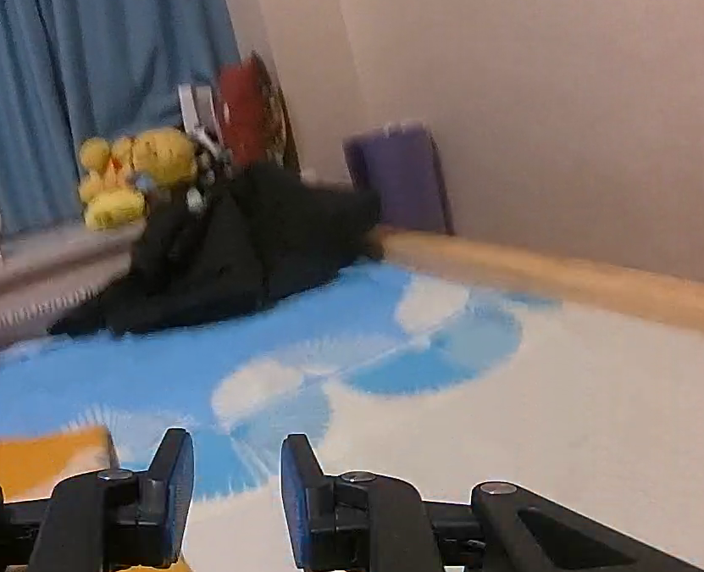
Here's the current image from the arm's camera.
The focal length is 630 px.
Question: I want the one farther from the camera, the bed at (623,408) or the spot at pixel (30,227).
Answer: spot at pixel (30,227)

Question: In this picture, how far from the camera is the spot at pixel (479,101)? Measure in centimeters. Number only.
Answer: 144.7

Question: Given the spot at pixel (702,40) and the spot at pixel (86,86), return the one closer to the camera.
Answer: spot at pixel (702,40)

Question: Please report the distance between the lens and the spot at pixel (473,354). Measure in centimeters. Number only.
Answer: 80.2

